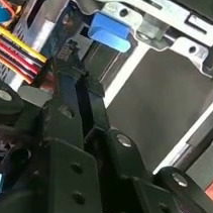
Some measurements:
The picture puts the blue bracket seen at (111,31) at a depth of 16 centimetres.
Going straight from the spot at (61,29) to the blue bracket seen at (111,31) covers 2 centimetres.
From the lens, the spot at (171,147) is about 20 centimetres away.
